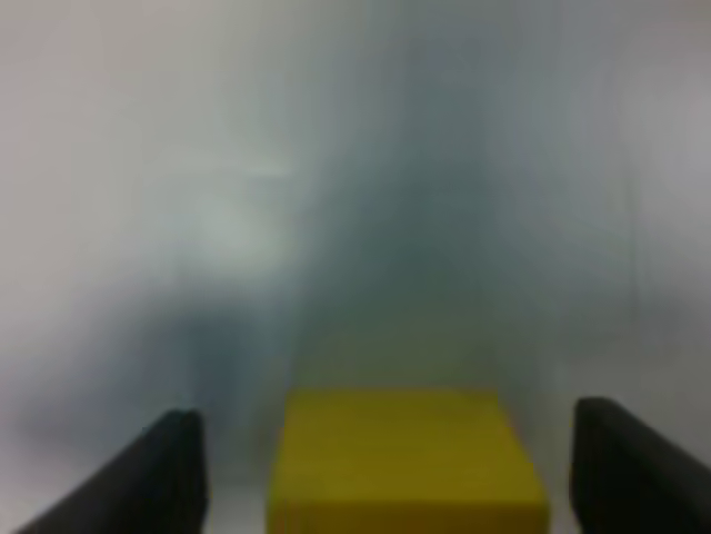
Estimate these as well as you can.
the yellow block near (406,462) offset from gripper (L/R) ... Right by 0.4 centimeters
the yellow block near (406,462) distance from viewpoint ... 10.3 centimeters
